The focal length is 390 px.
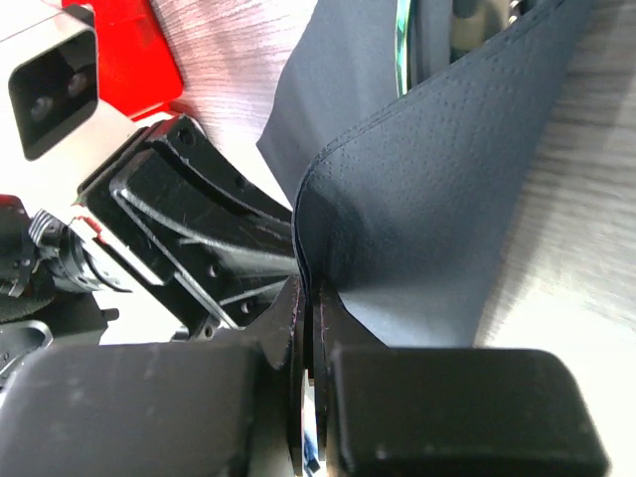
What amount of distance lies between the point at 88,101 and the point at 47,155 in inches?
1.16

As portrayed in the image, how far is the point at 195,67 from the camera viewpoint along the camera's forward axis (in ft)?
0.889

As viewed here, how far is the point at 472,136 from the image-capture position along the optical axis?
91 millimetres

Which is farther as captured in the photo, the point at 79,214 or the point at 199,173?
the point at 199,173

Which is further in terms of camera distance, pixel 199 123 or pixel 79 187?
pixel 199 123

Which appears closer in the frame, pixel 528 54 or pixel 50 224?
pixel 528 54

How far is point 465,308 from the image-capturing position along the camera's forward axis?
0.135m

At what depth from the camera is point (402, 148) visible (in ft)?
0.329

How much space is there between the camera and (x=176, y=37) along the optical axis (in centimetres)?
27.3

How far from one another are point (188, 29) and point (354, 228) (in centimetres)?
20.3

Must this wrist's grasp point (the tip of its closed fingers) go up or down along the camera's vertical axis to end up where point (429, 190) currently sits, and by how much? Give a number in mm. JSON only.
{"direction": "up", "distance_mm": 31}

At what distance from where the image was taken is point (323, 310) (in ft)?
0.346

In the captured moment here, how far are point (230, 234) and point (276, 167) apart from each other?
0.085m

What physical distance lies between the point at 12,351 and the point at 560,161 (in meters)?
0.284

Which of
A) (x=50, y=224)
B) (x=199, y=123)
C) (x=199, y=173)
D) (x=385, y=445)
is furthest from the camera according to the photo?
(x=199, y=123)

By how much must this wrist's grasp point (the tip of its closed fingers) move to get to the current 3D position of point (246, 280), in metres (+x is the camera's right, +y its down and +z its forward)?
(-0.032, 0.003, 0.038)

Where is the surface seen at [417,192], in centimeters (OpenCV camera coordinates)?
(2.7, -1.3, 10.7)

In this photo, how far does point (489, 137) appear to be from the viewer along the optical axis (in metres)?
0.090

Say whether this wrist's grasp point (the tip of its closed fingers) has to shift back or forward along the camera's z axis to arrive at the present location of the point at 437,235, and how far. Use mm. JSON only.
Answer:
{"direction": "back", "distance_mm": 36}

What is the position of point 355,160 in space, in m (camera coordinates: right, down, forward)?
(0.010, -0.021, 0.107)

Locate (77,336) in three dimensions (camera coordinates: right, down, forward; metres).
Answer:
(-0.149, 0.060, 0.236)

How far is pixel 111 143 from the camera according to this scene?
0.541ft

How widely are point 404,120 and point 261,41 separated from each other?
0.384ft

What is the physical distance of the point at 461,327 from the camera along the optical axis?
0.464ft

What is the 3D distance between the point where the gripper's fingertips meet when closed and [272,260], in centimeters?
2.9

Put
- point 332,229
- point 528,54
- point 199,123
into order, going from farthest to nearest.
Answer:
1. point 199,123
2. point 332,229
3. point 528,54

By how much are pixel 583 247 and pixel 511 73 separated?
0.050m
